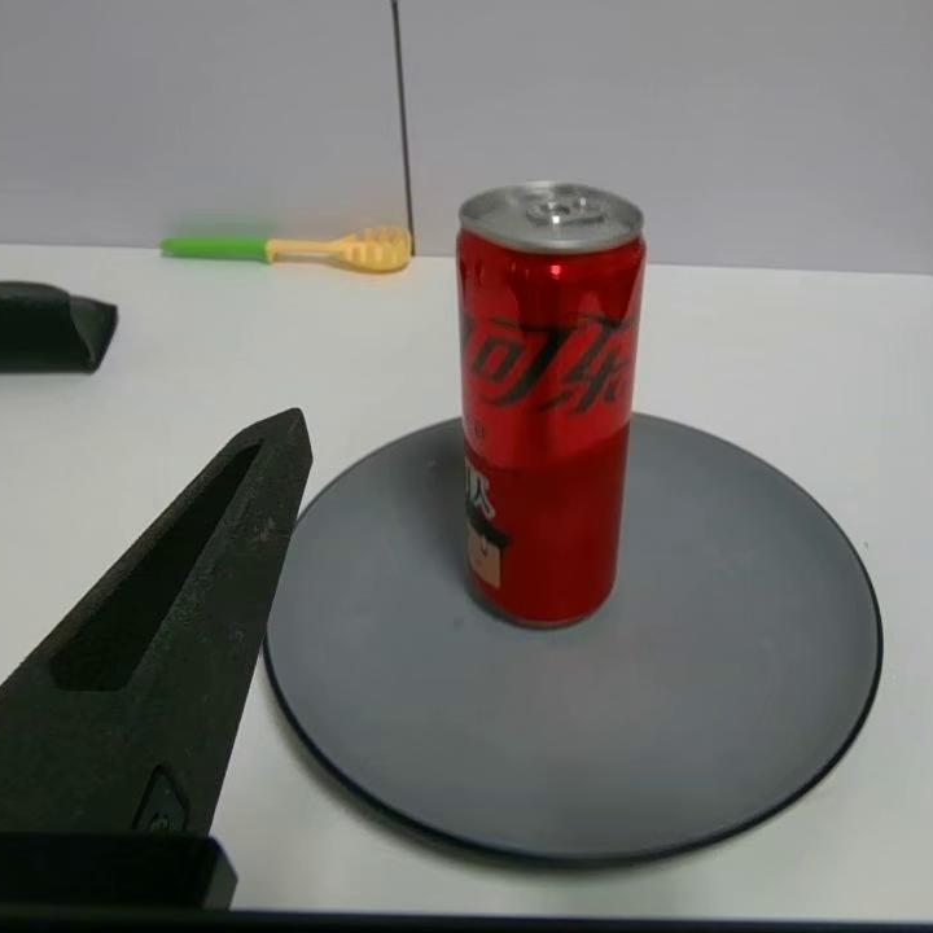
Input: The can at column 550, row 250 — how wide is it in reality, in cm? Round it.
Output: around 5 centimeters
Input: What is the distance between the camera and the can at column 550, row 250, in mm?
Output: around 223 millimeters
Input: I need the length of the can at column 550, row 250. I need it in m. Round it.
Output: around 0.15 meters
